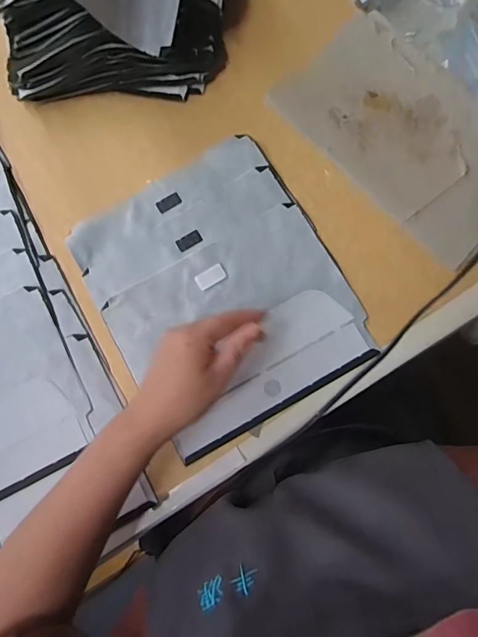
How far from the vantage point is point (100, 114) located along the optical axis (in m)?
0.53

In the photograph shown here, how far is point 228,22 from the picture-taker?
54.8 cm

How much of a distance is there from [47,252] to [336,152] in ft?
1.17

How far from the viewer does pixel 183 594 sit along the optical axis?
26.5cm

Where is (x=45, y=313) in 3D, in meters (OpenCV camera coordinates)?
(-0.215, -0.006, 0.467)

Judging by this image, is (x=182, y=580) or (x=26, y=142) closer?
(x=182, y=580)

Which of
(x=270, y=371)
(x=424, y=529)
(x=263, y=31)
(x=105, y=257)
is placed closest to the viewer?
(x=424, y=529)

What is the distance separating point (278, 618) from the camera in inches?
9.25

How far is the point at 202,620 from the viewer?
24.2cm

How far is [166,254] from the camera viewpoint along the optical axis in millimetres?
483

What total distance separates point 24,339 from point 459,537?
1.422 feet

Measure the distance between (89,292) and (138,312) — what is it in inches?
2.48

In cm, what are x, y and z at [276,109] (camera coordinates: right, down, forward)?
(4.5, -25.4, 51.2)

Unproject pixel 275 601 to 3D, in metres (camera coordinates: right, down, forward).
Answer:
(0.021, 0.164, 0.244)

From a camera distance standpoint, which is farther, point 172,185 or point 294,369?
point 172,185

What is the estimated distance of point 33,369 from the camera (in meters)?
0.46

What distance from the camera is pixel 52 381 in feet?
1.48

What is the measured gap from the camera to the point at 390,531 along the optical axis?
274mm

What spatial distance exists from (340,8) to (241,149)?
23.6cm

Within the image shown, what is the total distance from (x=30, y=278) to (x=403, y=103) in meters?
0.48

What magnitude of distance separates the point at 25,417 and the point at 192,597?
27.7 centimetres

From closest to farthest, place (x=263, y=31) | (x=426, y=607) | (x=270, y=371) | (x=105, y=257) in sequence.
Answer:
1. (x=426, y=607)
2. (x=270, y=371)
3. (x=105, y=257)
4. (x=263, y=31)

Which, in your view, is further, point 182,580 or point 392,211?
point 392,211
